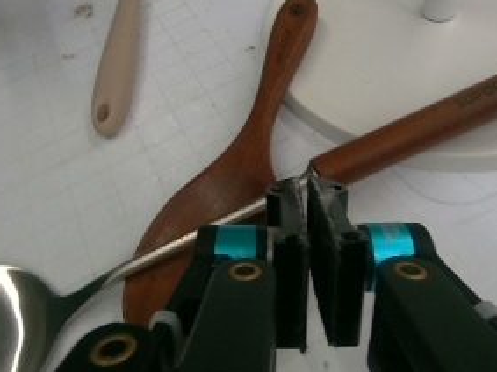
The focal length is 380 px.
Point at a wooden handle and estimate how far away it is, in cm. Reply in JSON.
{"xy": [111, 90], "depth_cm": 22.7}
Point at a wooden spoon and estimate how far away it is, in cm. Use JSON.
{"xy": [234, 181], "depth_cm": 17.5}
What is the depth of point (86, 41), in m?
0.282
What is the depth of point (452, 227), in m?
0.168
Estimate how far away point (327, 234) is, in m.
0.080
